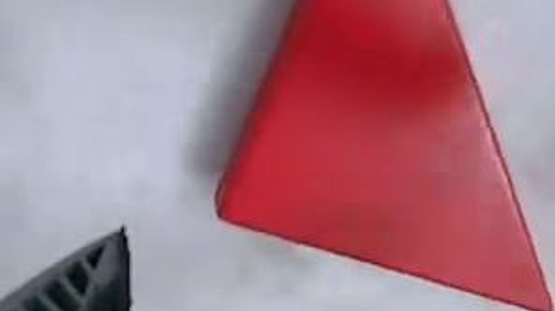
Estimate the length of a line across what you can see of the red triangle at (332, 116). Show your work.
Actual size ≈ 3.9 cm
Endpoints: (237, 150), (468, 69)
Apparent size = sqrt((468 - 237)^2 + (150 - 69)^2) = 245 px
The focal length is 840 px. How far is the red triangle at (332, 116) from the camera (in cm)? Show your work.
Depth = focal length * actual size / apparent size = 840 * 3.9 / 245 = 13.4 cm
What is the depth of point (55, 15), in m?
0.139
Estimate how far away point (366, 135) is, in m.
0.138
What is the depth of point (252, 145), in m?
0.139
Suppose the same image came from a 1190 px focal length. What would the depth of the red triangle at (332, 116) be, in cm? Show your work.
Depth = focal length * actual size / apparent size = 1190 * 3.9 / 245 = 18.9 cm
